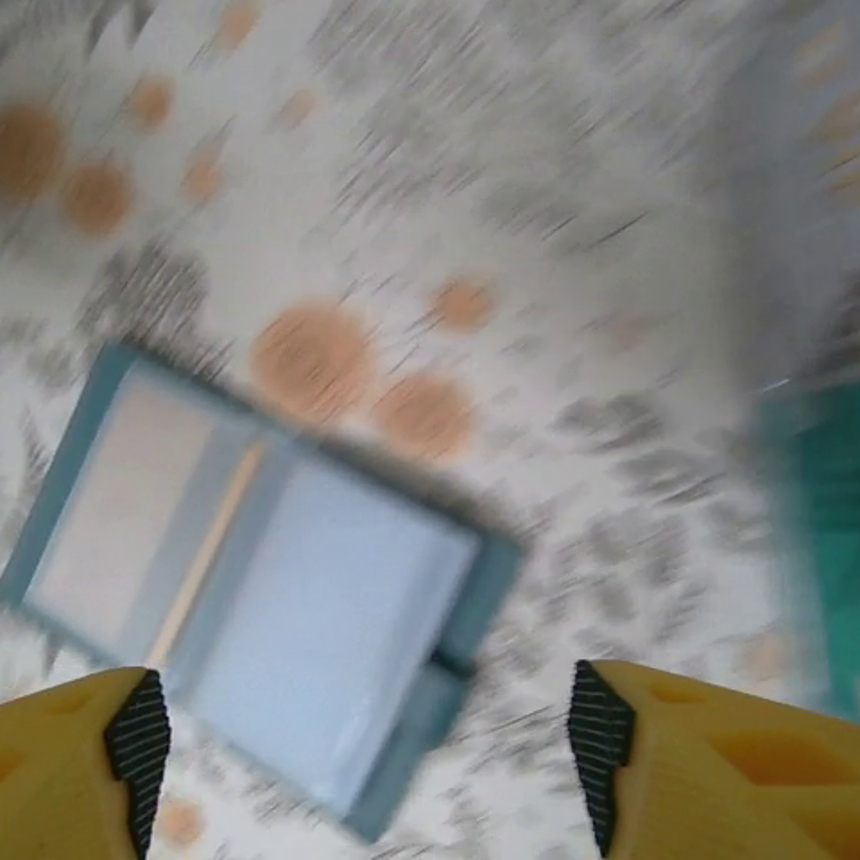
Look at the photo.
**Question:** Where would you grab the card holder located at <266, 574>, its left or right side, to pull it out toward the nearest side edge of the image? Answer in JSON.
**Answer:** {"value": "left"}

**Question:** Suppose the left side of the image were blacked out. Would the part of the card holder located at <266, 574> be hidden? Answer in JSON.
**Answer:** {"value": "yes"}

